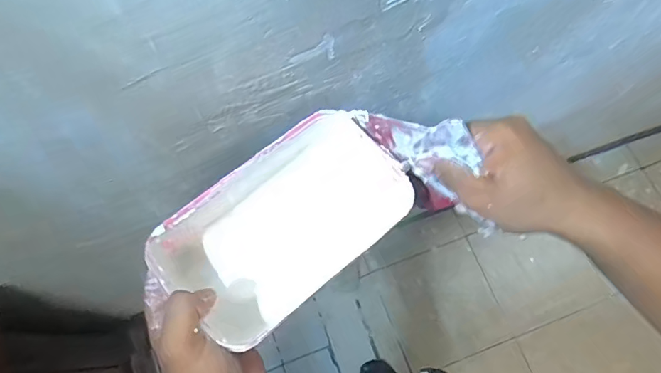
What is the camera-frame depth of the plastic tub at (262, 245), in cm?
37.4
